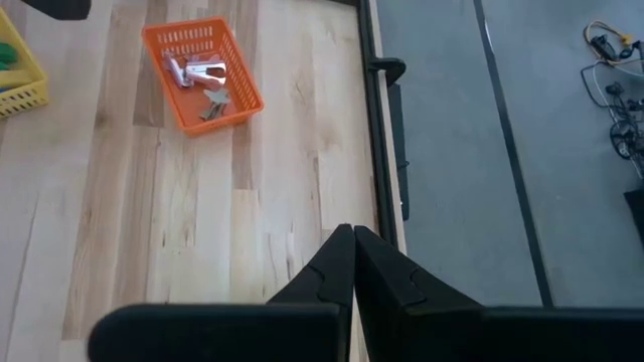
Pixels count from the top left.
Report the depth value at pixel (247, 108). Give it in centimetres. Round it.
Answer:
Approximately 48 centimetres
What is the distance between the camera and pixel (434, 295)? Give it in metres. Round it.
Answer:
Approximately 0.06 metres
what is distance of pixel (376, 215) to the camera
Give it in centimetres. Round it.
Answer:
Approximately 52 centimetres
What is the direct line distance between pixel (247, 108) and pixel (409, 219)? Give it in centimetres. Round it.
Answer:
Approximately 121 centimetres
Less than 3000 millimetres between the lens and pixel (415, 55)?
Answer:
Yes
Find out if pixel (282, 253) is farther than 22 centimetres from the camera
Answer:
Yes
